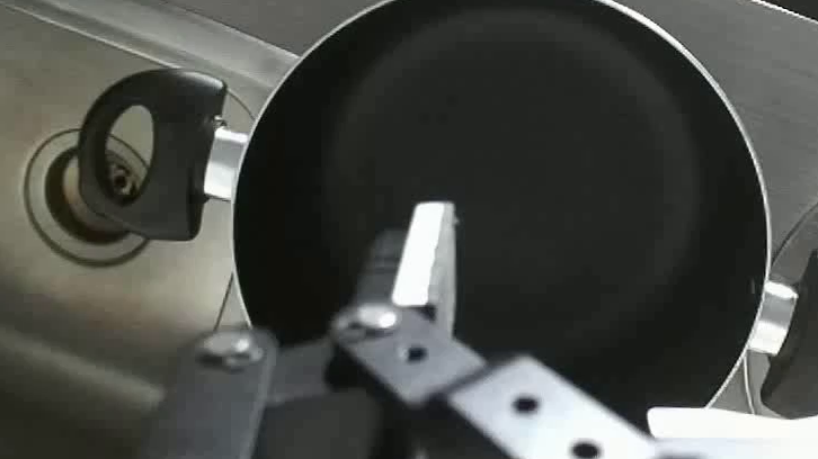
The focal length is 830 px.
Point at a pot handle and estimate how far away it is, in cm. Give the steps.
Pixel: (181, 93)
Endpoints: (128, 230), (165, 70)
Size in the image = sqrt((165 - 128)^2 + (230 - 70)^2) = 164 px
Physical size: about 7.6 cm
Distance = focal length * physical size / size in the image = 830 * 7.6 / 164 = 38.5 cm
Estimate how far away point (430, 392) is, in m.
0.097
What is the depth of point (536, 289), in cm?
47.3
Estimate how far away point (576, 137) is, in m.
0.453
